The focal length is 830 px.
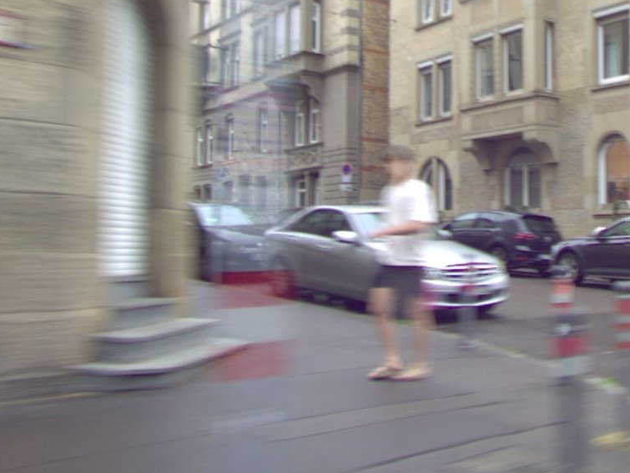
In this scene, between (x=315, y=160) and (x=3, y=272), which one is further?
(x=315, y=160)

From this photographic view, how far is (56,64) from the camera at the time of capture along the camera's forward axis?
5.86m

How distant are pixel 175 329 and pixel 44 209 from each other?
1449 mm

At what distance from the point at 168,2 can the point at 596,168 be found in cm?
1662

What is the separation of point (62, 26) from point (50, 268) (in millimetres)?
1597

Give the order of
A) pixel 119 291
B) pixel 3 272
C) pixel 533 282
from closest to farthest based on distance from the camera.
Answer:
pixel 3 272, pixel 119 291, pixel 533 282

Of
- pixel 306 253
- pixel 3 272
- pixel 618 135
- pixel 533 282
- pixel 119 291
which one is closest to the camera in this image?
pixel 3 272

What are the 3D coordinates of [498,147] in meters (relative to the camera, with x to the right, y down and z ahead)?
(5.64, -2.60, 24.77)

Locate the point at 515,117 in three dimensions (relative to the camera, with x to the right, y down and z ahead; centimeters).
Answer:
(571, -326, 2284)

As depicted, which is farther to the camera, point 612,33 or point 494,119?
point 494,119

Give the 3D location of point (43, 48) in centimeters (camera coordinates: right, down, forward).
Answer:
(-180, -122, 582)

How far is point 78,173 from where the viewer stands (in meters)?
5.95

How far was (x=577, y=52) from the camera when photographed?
21.9 metres

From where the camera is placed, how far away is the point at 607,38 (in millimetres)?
22399

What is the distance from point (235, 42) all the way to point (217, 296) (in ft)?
110

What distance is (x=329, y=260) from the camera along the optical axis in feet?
38.5

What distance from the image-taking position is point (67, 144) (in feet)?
19.3

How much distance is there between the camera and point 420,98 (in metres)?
28.4

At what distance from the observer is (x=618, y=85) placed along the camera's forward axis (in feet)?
68.0

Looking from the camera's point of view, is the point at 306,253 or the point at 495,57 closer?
the point at 306,253

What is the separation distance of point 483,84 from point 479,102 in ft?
4.64

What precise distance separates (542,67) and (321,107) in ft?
43.4

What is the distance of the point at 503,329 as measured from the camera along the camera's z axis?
9163 mm
